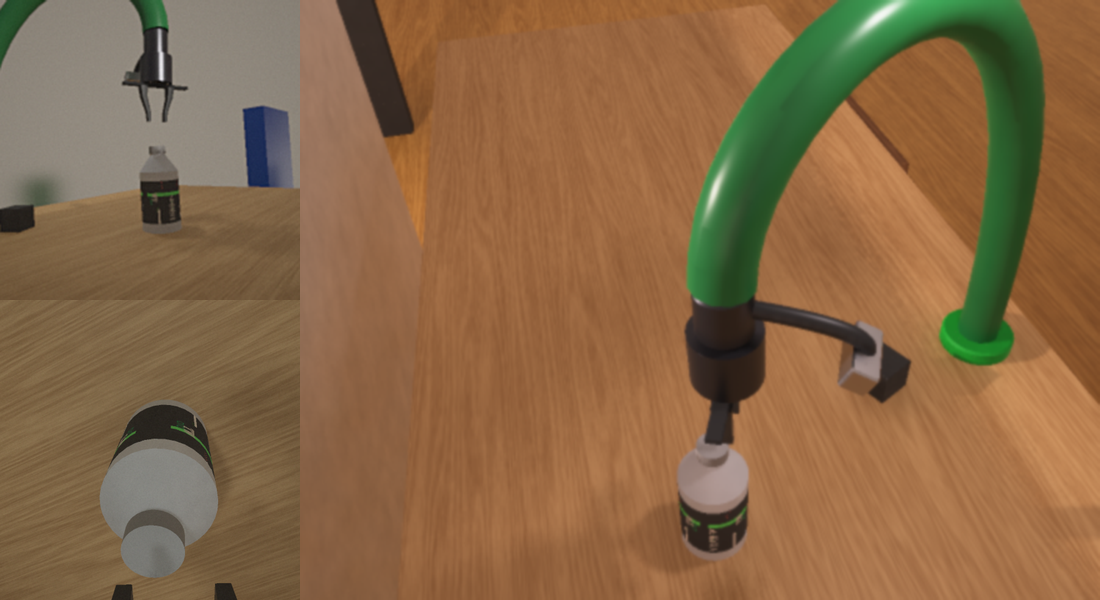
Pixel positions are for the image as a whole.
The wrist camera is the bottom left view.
Measured from the camera, the farther of the surface at (265, 466) and the bottle @ (160, 487) is the surface at (265, 466).
By my estimate, the surface at (174, 460) is 7.7 inches from the camera.
Seen from the camera, the surface at (29, 399) lies at a depth of 11.8 inches.
Seen from the camera, of the surface at (34, 371) and the surface at (136, 547) the further one is the surface at (34, 371).
Measured from the camera, the surface at (257, 332) is 10.4 inches away.
The camera sees the surface at (206, 400) at a depth of 11.3 inches.
